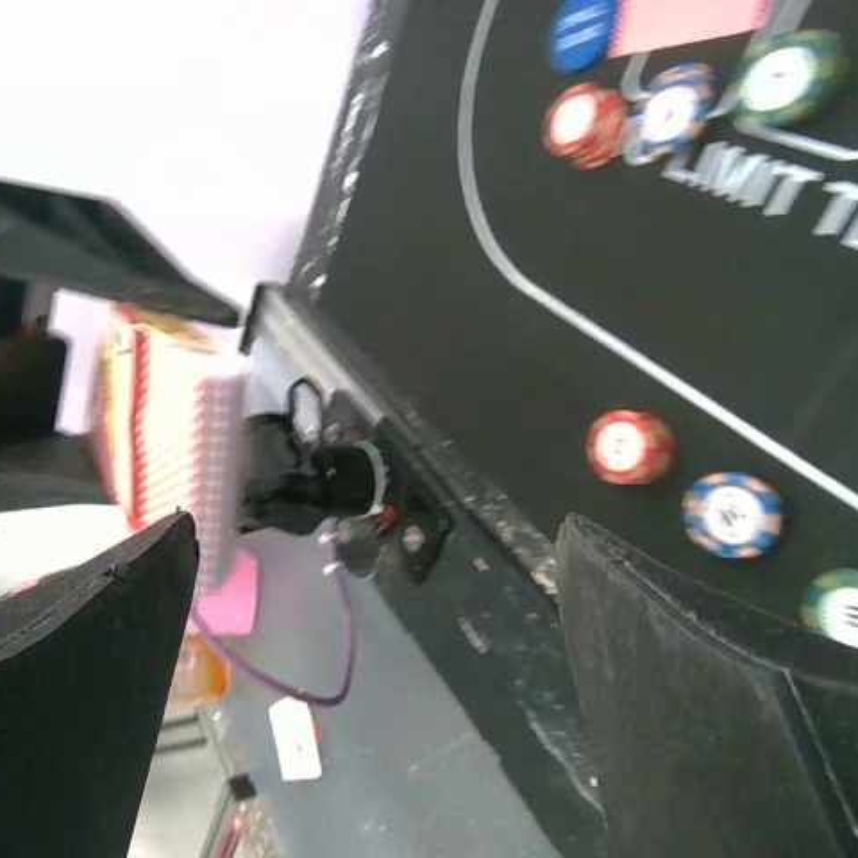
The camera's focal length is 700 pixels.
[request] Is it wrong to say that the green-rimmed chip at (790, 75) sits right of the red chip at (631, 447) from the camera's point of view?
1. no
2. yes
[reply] 1. no
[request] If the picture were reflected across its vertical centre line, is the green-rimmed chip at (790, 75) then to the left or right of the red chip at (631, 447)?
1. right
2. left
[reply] 2. left
